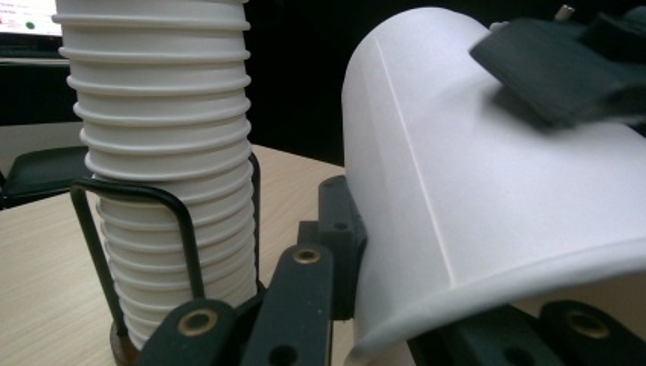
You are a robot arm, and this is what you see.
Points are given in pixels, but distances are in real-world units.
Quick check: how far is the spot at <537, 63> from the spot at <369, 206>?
Close to 0.05 meters.
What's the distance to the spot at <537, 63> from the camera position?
It's roughly 0.06 meters from the lens.
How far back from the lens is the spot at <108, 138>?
Its depth is about 0.15 meters.
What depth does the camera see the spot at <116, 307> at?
It's 0.21 meters away.
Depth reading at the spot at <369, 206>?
Roughly 0.09 meters.
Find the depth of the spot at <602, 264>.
Depth: 0.05 meters.
